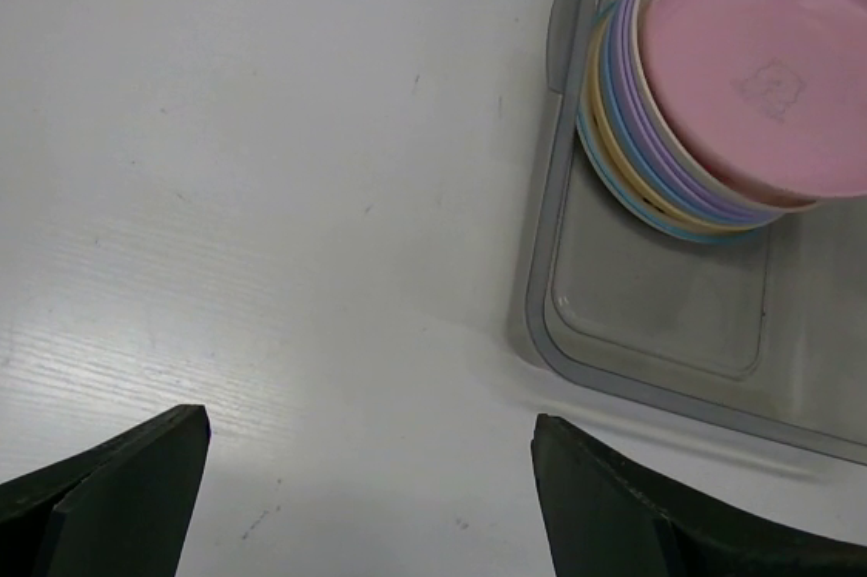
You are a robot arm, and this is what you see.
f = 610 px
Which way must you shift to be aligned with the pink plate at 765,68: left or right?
right
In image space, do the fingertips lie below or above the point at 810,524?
above
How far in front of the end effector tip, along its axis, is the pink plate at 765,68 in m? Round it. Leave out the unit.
0.35
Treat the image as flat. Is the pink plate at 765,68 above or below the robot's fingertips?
above
